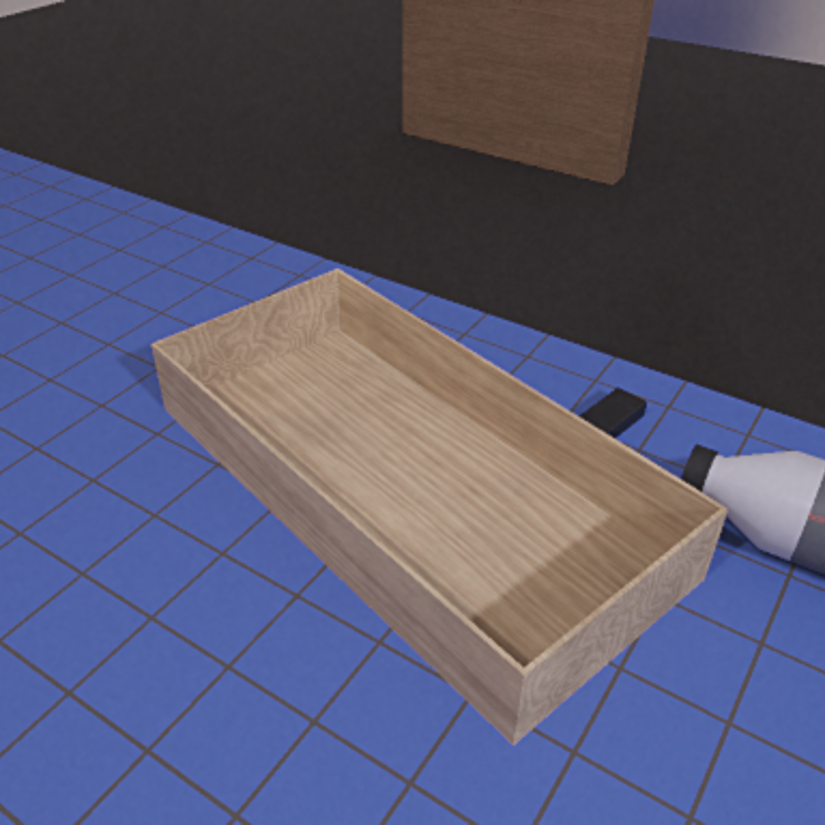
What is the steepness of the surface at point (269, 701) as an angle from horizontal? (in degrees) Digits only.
0
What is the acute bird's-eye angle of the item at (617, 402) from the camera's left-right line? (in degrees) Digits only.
46
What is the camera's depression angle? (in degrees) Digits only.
39
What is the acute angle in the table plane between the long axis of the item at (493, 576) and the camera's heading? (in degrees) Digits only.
42
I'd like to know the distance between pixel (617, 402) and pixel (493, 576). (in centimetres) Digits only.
17
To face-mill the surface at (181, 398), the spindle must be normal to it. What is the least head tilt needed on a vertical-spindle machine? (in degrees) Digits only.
90
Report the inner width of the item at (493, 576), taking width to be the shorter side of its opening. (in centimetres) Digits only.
15
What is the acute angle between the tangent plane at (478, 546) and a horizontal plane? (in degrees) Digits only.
0
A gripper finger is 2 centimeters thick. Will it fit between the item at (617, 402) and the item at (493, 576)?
yes
